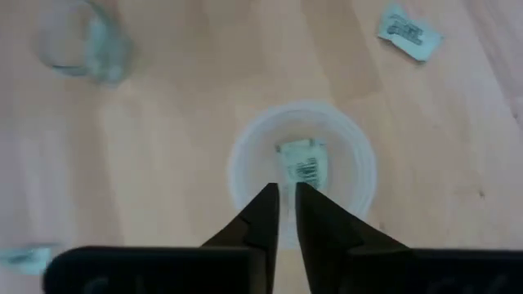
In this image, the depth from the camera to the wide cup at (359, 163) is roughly 19.2 cm.
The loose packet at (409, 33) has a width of 2.9 cm.
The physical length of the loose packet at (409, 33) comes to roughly 5.7 cm.
